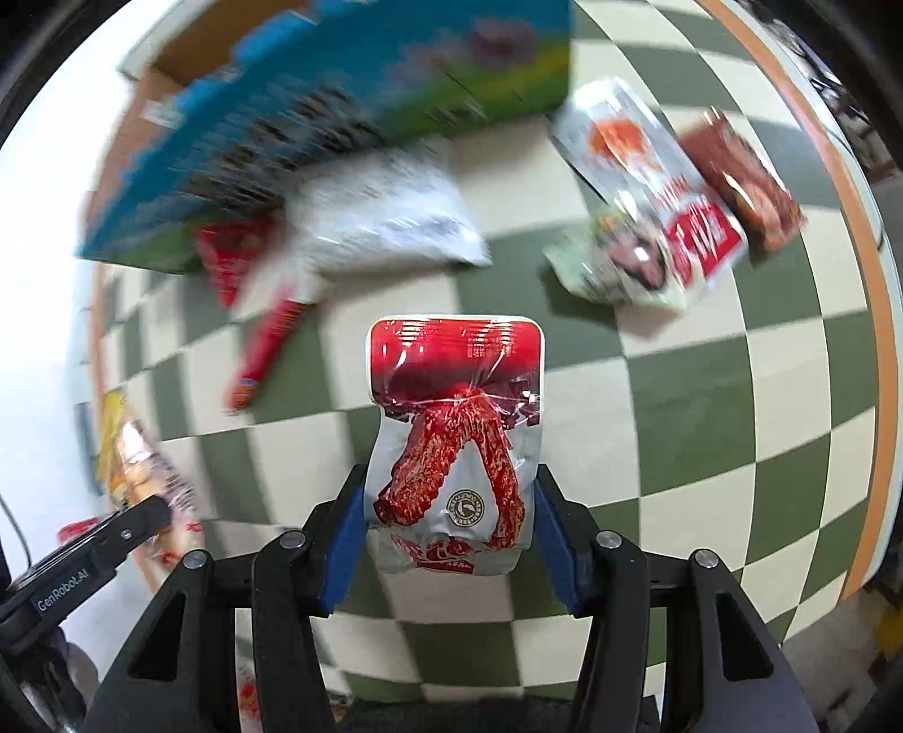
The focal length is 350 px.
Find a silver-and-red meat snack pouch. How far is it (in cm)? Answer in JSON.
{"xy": [455, 440], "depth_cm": 10.5}
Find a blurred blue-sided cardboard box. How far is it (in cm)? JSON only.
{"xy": [316, 124], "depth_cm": 12.2}
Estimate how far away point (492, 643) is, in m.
0.19
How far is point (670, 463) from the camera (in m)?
0.16
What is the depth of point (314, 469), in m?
0.21
